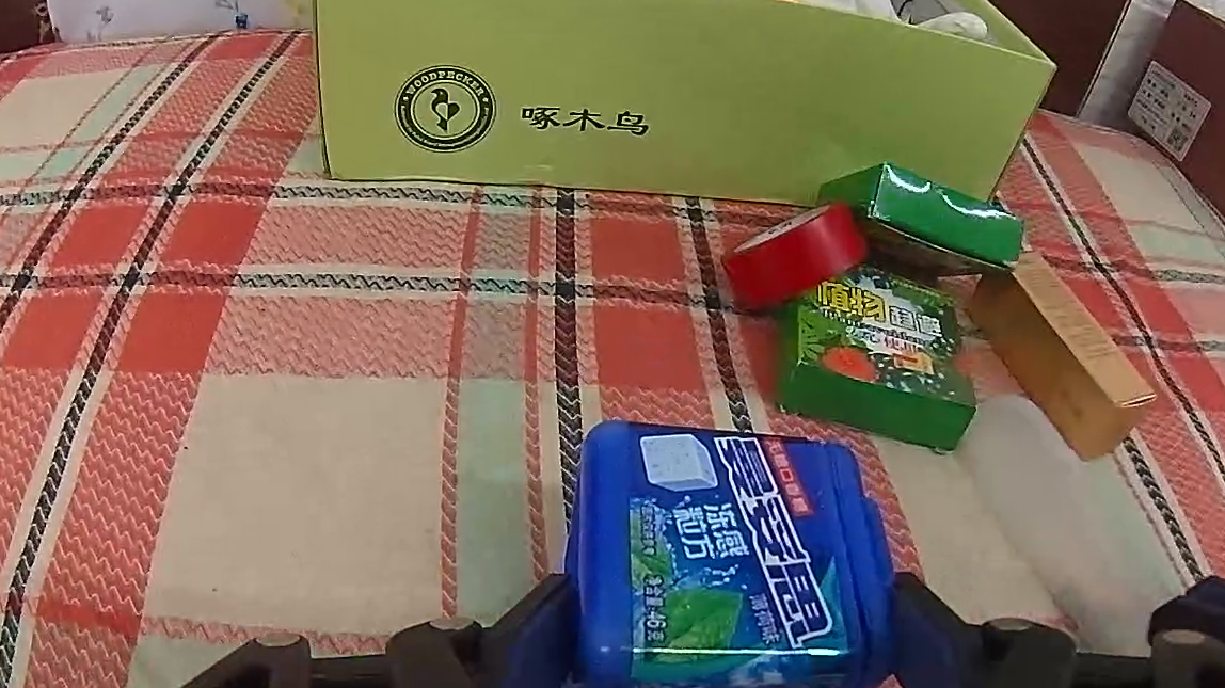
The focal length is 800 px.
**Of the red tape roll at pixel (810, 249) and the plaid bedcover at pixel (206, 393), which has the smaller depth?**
plaid bedcover

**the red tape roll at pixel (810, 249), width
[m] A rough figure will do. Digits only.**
0.02

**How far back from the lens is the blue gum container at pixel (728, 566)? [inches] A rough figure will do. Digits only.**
5

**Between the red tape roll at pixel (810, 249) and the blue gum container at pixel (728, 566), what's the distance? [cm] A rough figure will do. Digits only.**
14

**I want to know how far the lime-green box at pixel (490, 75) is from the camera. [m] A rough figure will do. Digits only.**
0.24

